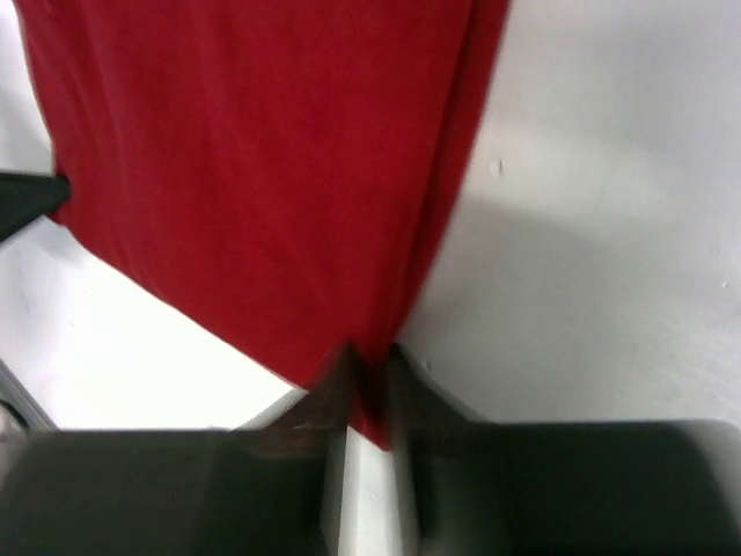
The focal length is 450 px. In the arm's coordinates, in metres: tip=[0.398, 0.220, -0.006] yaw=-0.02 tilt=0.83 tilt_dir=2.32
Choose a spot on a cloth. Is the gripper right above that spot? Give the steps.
Cloth: pixel (266, 174)
Spot straight below the gripper: (378, 345)
Offset right in the picture ≈ -0.045 m
Offset up in the picture ≈ 0.055 m
Picture right, in the arm's axes = (cos(yaw), sin(yaw)) = (cos(-0.02), sin(-0.02)) = (1.000, -0.020)
Picture up, in the arm's axes = (-sin(yaw), cos(yaw)) = (0.020, 1.000)
Move = offset right * picture right + offset up * picture up = -0.045 * (1.000, -0.020) + 0.055 * (0.020, 1.000) = (-0.044, 0.056) m
Target = tip + move = (0.398, 0.220) + (-0.044, 0.056) = (0.354, 0.276) m
Distance to move = sqrt((-0.044)^2 + 0.056^2) = 0.071 m
Lined up (within 0.02 m)? 0.071 >= 0.02, so no
